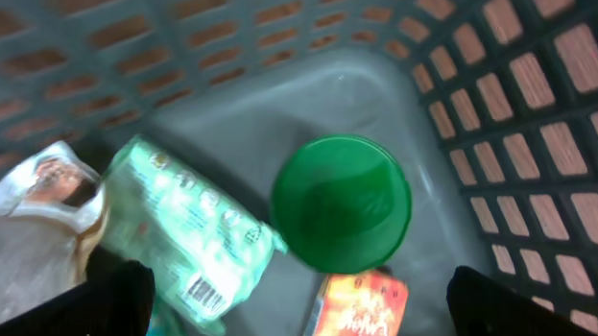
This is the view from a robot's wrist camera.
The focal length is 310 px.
Pick the nearer of the point at x=179, y=181 and the round green lid @ x=341, y=204.
the round green lid @ x=341, y=204
how much farther is the orange box @ x=360, y=304 compared to the pale bag @ x=43, y=204
1.4 inches
Give the 3D distance separating the round green lid @ x=341, y=204 and the pale bag @ x=43, y=204.
6.0 inches
The orange box @ x=360, y=304 to the green packet @ x=197, y=236, how far?
4.4 inches
Camera distance of the green packet @ x=197, y=236?
7.6 inches
